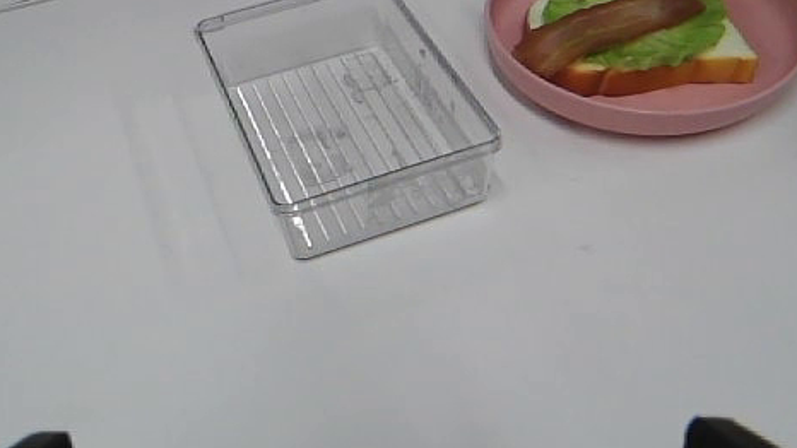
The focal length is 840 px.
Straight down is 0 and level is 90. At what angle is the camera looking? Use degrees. 43°
